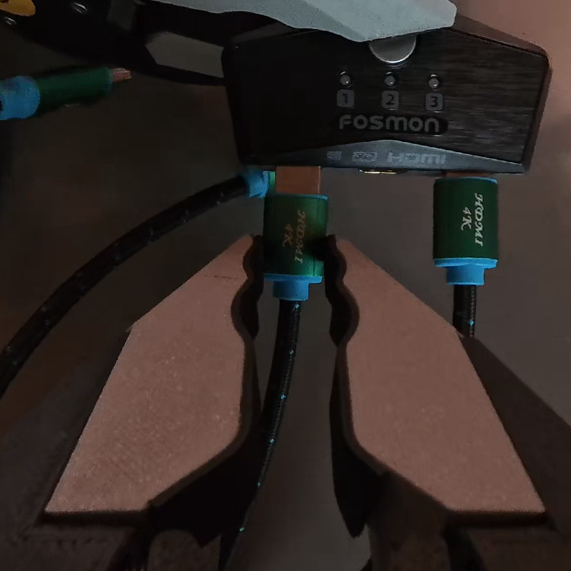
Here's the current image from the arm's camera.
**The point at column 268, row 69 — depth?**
About 14.1 centimeters.

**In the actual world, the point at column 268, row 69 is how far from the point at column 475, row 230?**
7.7 centimeters or so.

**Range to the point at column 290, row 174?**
It's roughly 15.0 centimeters from the lens.

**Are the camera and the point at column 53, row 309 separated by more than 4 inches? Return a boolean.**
True

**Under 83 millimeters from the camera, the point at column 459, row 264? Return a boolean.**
False

